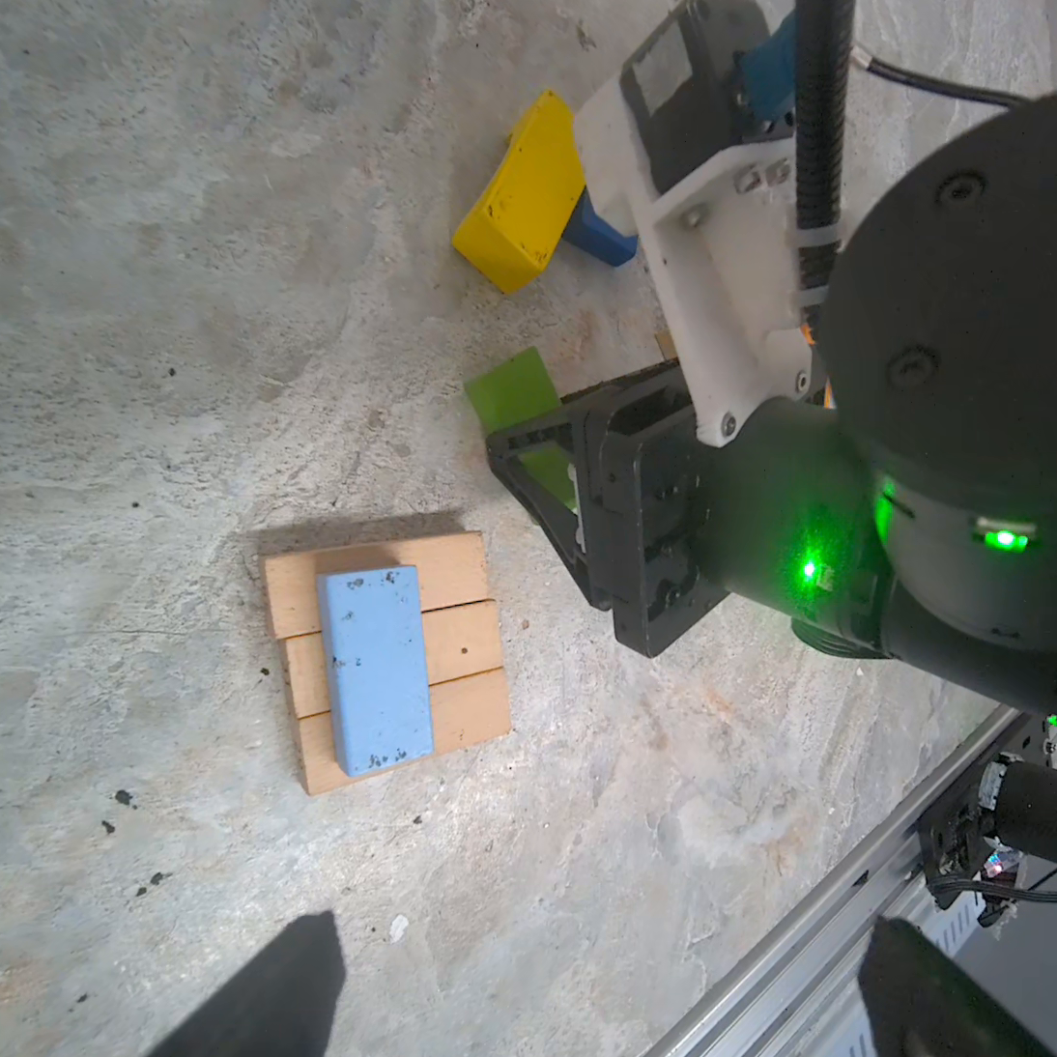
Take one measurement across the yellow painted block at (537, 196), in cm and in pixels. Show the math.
True size ≈ 3.1 cm
Edges: (495, 173), (570, 215)
Apparent size = sqrt((570 - 495)^2 + (215 - 173)^2) = 86 px
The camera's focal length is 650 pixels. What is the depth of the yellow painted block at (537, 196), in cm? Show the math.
Depth = focal length * true size / apparent size = 650 * 3.1 / 86 = 23.4 cm
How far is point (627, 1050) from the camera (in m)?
0.315
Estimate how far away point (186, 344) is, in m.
0.201
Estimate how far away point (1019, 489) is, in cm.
7.4
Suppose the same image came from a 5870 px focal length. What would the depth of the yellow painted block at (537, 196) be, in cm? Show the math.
Depth = focal length * true size / apparent size = 5870 * 3.1 / 86 = 211.6 cm
